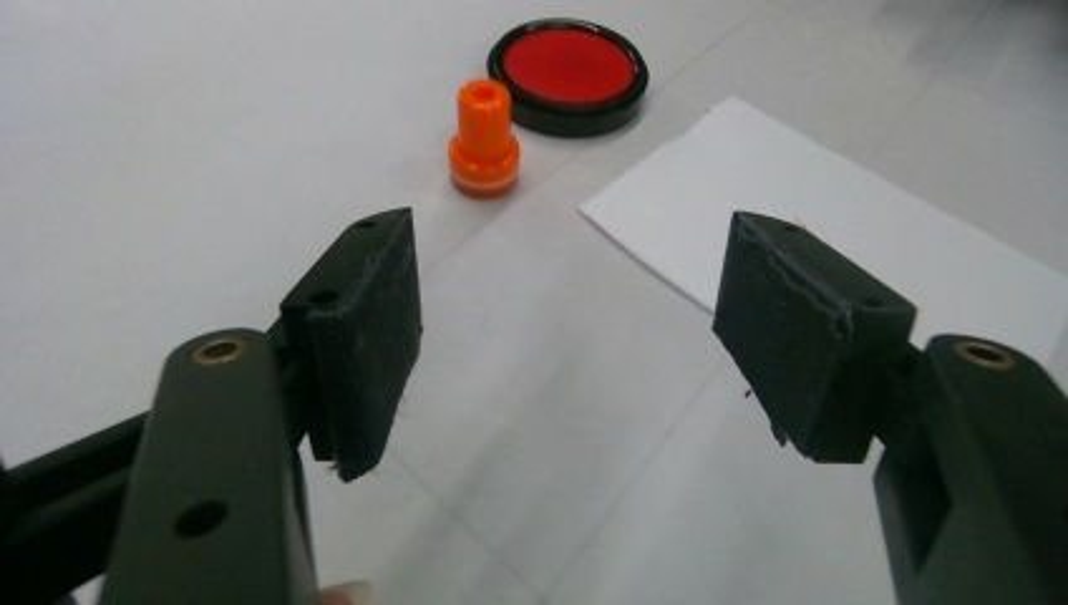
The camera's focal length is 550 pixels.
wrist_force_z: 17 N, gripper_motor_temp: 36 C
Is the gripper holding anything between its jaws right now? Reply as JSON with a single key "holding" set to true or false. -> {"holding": false}
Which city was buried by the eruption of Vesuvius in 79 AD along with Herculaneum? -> Pompeii was buried along with Herculaneum.
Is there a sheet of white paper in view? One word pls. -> Yes
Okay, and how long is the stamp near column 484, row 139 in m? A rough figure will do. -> approximately 0.04 m
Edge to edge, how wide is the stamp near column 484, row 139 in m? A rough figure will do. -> approximately 0.02 m
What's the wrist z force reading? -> The wrist z force reads 17 N.
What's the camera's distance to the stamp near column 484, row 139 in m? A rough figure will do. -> approximately 0.19 m
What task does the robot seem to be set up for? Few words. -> Stamping paper with red ink
